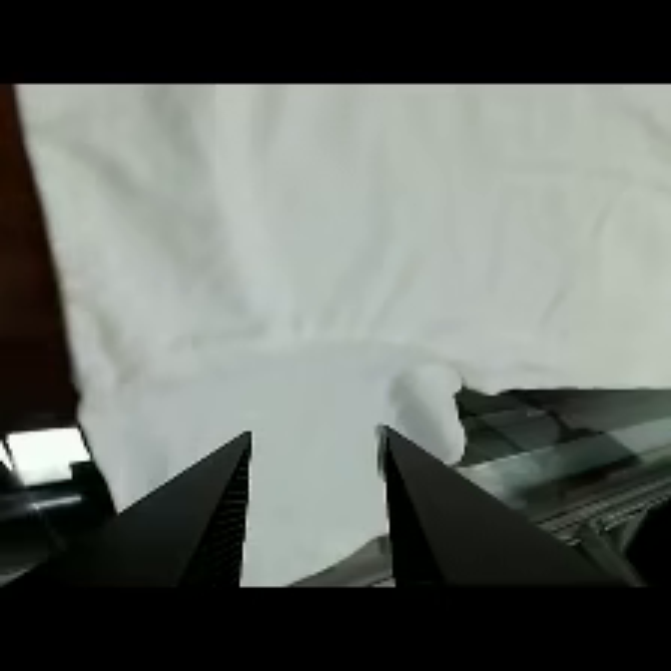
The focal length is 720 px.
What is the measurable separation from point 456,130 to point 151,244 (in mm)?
139

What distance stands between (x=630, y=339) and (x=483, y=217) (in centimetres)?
22.2

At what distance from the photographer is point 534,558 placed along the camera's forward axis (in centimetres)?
11.6

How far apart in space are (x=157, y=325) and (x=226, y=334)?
31 mm

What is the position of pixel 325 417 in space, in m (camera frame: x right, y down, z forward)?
(0.006, 0.034, 0.344)

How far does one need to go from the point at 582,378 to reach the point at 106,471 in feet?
1.10

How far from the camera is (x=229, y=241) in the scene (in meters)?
0.26

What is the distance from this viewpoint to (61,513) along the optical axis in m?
0.28

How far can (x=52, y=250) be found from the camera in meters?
0.22

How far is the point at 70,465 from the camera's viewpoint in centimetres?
27.1

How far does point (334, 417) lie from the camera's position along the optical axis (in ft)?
1.14

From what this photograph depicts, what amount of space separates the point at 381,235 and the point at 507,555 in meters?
0.20

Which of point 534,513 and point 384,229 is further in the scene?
point 534,513

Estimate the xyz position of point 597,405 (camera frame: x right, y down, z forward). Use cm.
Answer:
(21.3, 4.4, 53.8)

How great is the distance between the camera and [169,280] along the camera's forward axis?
0.831 feet

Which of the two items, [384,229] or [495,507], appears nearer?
[495,507]

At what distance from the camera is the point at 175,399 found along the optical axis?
0.28 meters

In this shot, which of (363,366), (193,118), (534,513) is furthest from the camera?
(534,513)

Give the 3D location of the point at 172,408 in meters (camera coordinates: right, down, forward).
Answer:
(-0.055, 0.024, 0.283)

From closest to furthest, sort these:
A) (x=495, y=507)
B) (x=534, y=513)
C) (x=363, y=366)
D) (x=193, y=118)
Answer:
(x=495, y=507) < (x=193, y=118) < (x=363, y=366) < (x=534, y=513)

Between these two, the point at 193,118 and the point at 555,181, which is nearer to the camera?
the point at 193,118

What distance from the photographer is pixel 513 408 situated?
45.9cm

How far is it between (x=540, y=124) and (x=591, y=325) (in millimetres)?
169
